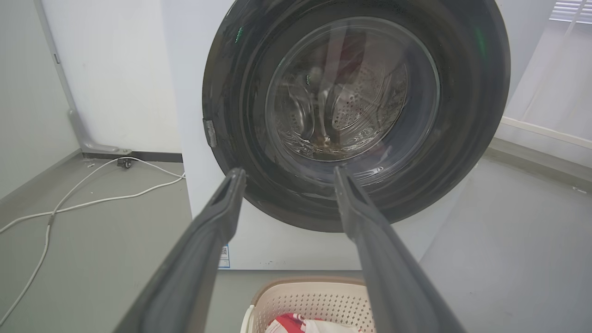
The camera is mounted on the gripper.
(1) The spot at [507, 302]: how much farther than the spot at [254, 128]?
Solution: 200 millimetres more distance.
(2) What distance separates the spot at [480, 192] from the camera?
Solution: The spot at [480, 192] sits about 1076 millimetres away.
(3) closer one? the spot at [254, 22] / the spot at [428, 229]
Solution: The spot at [254, 22] sits closer.
